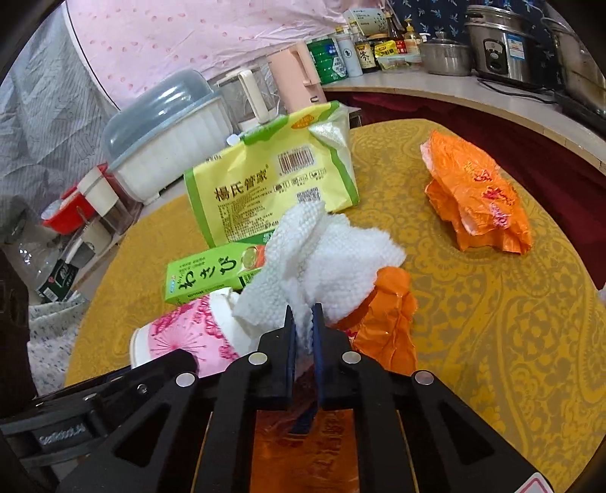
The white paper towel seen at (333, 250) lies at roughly 14.1 centimetres from the camera.
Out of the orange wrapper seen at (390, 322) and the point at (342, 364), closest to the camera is the point at (342, 364).
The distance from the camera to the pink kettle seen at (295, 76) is 56.7 centimetres.
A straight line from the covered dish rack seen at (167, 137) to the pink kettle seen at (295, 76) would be 41.8 centimetres long.
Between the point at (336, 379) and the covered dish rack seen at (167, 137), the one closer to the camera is the point at (336, 379).
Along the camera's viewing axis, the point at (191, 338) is 12.3 centimetres out.
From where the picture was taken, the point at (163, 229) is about 35.4 centimetres away.
